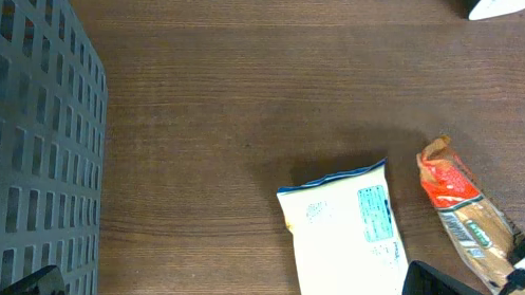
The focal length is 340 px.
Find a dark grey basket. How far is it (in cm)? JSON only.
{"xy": [16, 220], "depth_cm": 21.5}
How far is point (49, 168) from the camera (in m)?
0.262
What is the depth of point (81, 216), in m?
0.342
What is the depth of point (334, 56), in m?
0.448
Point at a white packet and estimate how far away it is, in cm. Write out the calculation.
Pixel: (339, 220)
Edge pixels: (298, 276), (403, 253)
Size in pixels = sqrt((403 - 298)^2 + (276 - 253)^2) = 107 px
Real size ≈ 11.8 cm
Distance = focal length * real size / size in pixels = 340 * 11.8 / 107 = 37.5 cm
